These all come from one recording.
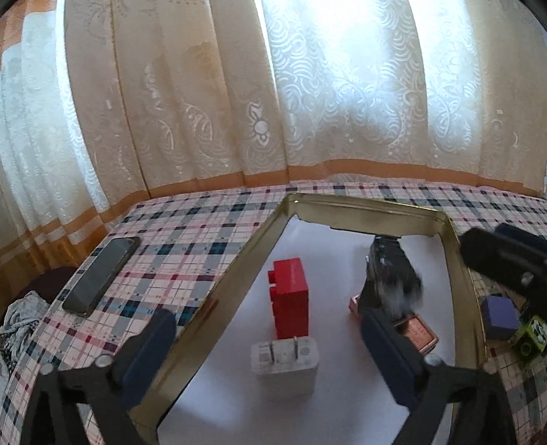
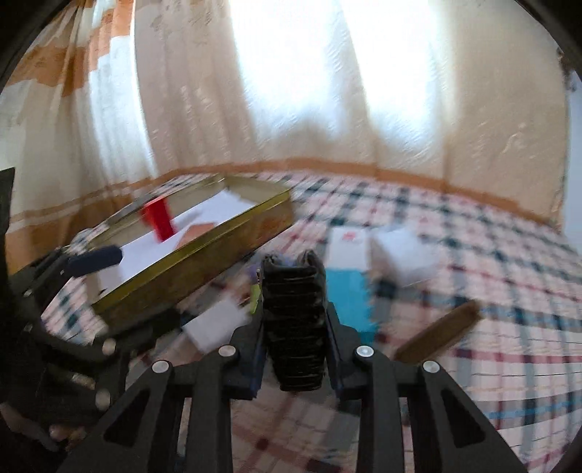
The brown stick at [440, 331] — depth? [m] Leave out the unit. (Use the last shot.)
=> 0.137
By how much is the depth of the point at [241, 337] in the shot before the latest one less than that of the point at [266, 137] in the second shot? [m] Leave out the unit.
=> 0.297
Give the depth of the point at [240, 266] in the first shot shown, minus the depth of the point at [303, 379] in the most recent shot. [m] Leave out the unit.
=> 0.099
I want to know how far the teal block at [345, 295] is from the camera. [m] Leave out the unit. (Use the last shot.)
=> 0.161
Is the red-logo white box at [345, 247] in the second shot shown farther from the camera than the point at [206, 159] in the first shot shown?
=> no
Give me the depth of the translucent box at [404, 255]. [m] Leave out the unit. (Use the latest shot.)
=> 0.204
